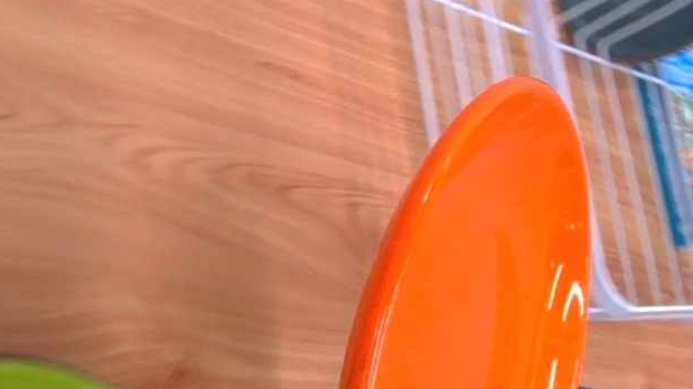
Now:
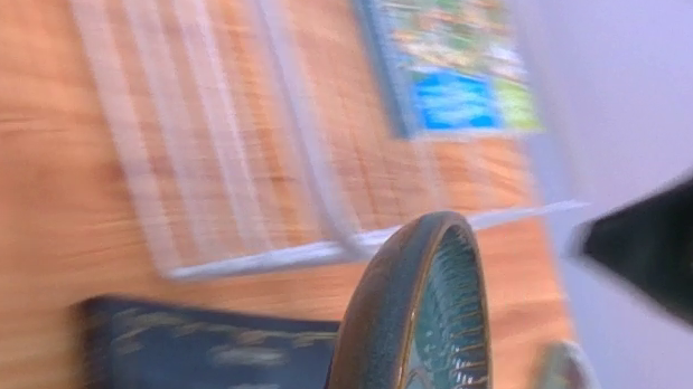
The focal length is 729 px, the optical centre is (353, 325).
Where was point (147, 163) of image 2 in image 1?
hidden
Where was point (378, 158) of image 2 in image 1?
[650, 261]
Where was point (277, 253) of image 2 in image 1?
hidden
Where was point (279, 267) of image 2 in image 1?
hidden
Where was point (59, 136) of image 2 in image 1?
[386, 210]
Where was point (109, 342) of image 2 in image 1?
hidden
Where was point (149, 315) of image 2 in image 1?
hidden
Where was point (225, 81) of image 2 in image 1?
hidden
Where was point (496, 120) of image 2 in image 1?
out of view
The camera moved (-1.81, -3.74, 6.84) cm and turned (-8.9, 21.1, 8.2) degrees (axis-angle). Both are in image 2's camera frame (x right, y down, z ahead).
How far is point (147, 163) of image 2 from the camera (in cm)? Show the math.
In image 1: hidden, so can't triangulate
Depth by eye ≈ 32.7 cm
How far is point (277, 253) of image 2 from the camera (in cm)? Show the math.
In image 1: hidden, so can't triangulate
Depth by eye ≈ 38.8 cm
